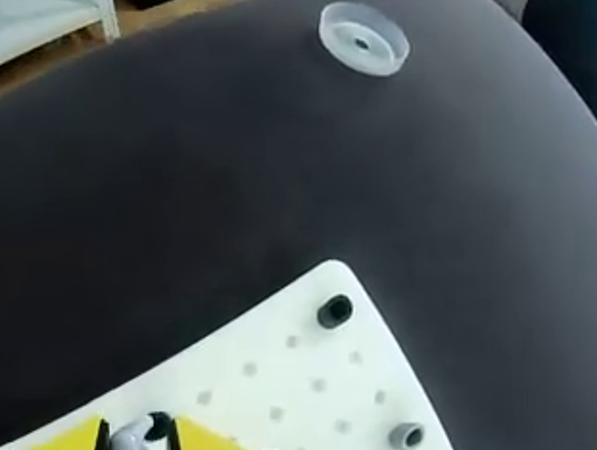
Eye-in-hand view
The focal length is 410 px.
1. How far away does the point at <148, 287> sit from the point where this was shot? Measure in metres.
~0.157 metres
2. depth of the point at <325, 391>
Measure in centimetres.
~15.1 centimetres
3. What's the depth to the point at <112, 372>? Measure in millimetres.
~139 millimetres
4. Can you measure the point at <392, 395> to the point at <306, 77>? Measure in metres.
~0.172 metres
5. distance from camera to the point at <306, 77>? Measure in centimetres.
~23.0 centimetres
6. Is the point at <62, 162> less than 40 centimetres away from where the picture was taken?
yes
